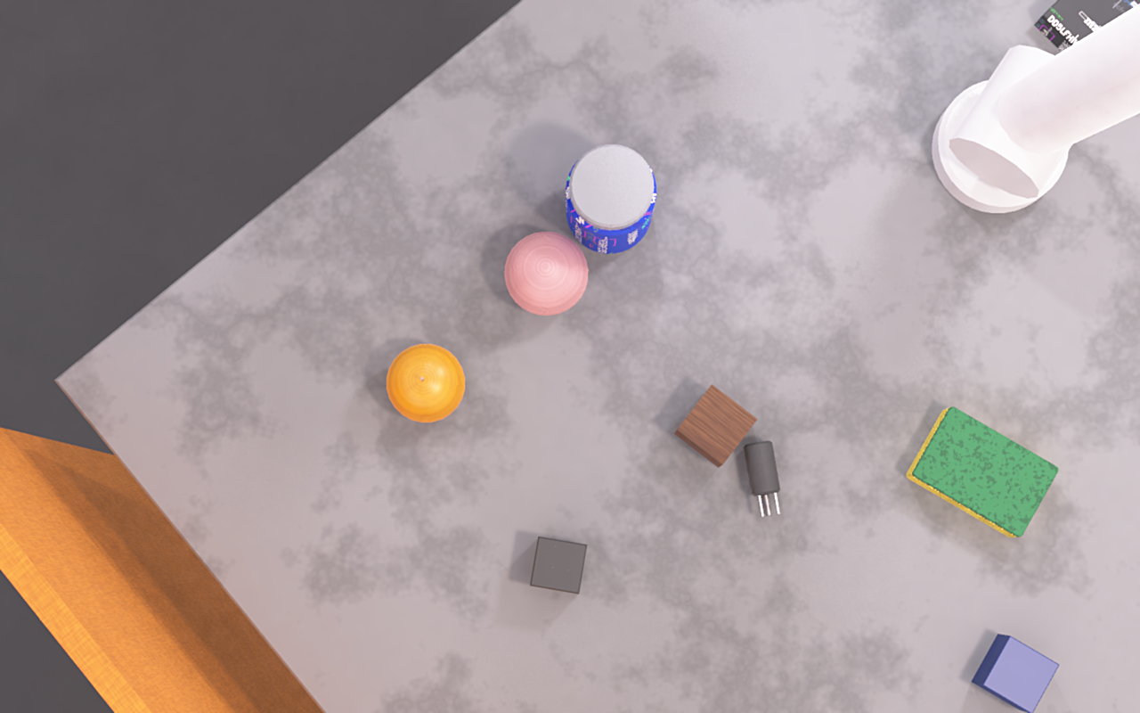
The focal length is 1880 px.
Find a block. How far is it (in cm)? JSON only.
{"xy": [1015, 673], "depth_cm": 145.3}
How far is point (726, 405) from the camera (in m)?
1.48
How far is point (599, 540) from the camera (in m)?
1.51
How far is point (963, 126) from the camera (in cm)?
143.2
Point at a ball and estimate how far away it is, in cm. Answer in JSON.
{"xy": [546, 273], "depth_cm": 146.6}
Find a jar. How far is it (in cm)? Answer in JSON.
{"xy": [610, 199], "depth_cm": 142.7}
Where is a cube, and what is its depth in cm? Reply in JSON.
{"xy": [715, 426], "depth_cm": 147.4}
